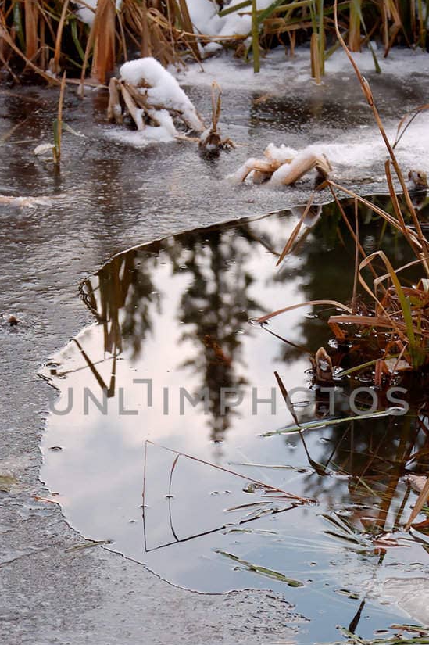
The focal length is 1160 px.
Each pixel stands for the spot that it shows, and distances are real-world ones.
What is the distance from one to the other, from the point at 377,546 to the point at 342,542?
0.23ft

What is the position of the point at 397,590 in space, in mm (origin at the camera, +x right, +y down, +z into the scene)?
(341, 499, 2135)

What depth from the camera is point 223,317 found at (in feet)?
10.9

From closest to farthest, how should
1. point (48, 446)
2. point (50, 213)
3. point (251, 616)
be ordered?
point (251, 616) → point (48, 446) → point (50, 213)

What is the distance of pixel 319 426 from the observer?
276 cm

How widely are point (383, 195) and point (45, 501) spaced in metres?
2.36

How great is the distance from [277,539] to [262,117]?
3.04 meters

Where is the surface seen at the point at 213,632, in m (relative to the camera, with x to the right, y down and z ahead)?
(0.00, 0.53, 1.97)

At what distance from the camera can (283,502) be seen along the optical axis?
2417mm

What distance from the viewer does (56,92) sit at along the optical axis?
512 cm

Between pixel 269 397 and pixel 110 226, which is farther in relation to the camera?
pixel 110 226

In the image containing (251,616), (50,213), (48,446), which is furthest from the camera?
(50,213)

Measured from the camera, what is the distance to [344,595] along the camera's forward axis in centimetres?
211

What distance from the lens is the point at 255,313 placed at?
335cm

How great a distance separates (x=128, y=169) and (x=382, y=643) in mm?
2710

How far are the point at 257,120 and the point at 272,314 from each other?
2.03 meters

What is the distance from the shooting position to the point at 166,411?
2.78 m

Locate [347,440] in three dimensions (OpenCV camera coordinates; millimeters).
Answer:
(316, 281, 2750)

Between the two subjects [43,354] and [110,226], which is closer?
[43,354]

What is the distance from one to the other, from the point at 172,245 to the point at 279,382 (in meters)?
0.94

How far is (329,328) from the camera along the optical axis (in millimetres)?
3350

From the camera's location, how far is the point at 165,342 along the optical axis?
3.15 m

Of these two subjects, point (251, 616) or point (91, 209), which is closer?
point (251, 616)
